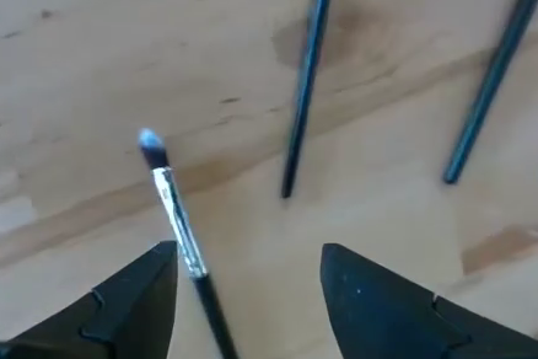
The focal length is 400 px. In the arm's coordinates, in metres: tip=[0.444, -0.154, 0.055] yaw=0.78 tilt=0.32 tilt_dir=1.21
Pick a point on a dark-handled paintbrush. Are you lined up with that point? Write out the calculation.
Dark-handled paintbrush: pixel (173, 214)
Spot straight below the gripper: (211, 225)
Gap right in the picture ≈ -0.013 m
Gap up in the picture ≈ 0.005 m
Picture right, in the arm's axes = (cos(yaw), sin(yaw)) = (cos(0.78), sin(0.78)) = (0.711, 0.703)
Picture up, in the arm's axes = (-sin(yaw), cos(yaw)) = (-0.703, 0.711)
Move = gap right × picture right + gap up × picture up = -0.013 × (0.711, 0.703) + 0.005 × (-0.703, 0.711) = (-0.013, -0.006) m
Target = tip + move = (0.444, -0.154) + (-0.013, -0.006) = (0.431, -0.160) m
Distance to move = √((-0.013)² + (-0.006)²) = 0.014 m
Lined up (within 0.02 m)? 0.014 < 0.02, so yes
